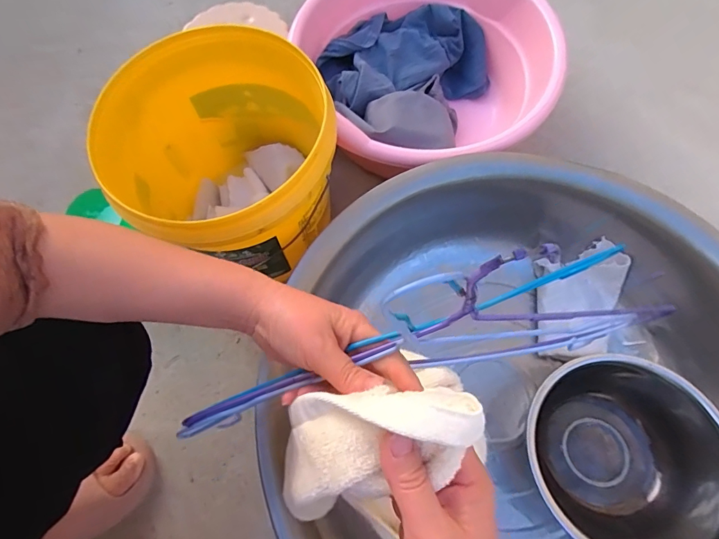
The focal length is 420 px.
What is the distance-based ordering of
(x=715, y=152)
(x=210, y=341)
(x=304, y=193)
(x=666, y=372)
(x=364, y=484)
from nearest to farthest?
(x=364, y=484) → (x=304, y=193) → (x=666, y=372) → (x=210, y=341) → (x=715, y=152)

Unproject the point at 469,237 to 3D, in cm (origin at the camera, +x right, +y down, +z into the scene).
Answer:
(15.4, -4.7, 60.6)

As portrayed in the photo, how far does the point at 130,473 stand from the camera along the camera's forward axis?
53.5cm

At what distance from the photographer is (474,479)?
0.735 ft

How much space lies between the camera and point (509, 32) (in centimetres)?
67.5

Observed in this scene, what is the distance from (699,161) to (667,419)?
0.489 m

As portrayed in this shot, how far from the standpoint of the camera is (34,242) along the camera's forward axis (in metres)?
0.265

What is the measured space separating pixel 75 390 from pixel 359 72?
0.570 metres

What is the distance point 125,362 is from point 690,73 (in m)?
1.019

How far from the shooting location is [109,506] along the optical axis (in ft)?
1.720

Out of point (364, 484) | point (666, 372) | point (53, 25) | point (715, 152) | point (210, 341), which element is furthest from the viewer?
point (53, 25)

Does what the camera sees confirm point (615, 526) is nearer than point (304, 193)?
No

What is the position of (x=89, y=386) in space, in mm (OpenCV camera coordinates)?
(-303, 130, 461)

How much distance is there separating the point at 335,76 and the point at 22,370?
1.884 feet

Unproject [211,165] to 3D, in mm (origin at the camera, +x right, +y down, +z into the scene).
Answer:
(-241, -170, 654)

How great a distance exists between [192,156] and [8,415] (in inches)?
15.46

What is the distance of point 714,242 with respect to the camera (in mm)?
489

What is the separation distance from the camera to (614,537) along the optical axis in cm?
50.1

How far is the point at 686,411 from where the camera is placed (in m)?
0.495

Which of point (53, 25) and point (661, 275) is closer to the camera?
point (661, 275)

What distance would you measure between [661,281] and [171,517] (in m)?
0.694

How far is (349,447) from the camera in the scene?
0.742ft
